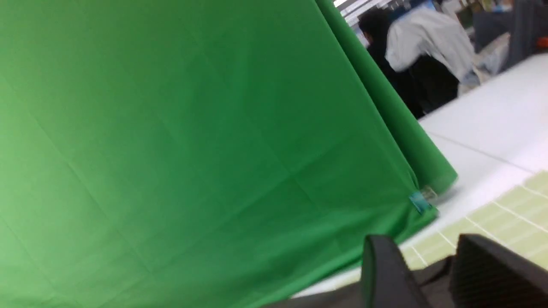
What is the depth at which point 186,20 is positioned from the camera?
62.9cm

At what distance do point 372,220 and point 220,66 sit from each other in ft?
1.225

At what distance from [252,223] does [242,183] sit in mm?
78

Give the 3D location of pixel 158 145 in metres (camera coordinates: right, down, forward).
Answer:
(-0.214, -0.028, 0.674)

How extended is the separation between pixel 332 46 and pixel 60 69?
447 mm

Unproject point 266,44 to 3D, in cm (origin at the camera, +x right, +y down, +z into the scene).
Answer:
(-2.6, -19.1, 63.6)

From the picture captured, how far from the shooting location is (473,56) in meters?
1.597

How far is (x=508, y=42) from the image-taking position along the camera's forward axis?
4.644 feet

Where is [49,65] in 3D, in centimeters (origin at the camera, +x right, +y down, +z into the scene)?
(-38.2, -15.7, 64.0)

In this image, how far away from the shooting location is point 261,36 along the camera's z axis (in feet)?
2.077

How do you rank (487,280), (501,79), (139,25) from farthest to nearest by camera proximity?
(501,79), (139,25), (487,280)

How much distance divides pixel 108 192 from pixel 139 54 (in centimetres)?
24.8

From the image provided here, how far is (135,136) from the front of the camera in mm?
669

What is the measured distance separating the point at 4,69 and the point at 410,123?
689 millimetres

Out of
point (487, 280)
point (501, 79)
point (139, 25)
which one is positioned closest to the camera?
point (487, 280)

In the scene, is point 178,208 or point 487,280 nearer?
point 487,280

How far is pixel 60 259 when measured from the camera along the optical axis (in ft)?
2.382

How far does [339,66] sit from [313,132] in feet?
0.383

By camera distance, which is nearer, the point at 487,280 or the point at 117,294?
the point at 487,280

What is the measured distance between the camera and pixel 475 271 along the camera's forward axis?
0.311 ft

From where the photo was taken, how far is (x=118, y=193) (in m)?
0.693

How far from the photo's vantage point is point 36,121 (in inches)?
26.05

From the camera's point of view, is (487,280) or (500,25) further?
(500,25)
